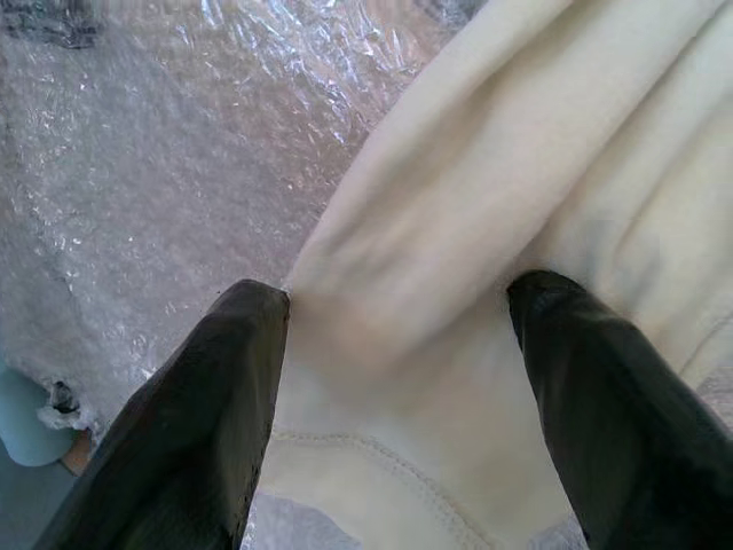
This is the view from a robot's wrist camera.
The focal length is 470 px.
**Question:** How much more distant from the viewpoint is the bubble wrap at <148, 160> than pixel <392, 312>?
**Answer:** 2.9 cm.

**Question:** What's the z-distance of pixel <52, 288> from the camera?
**Answer:** 19.6 cm.

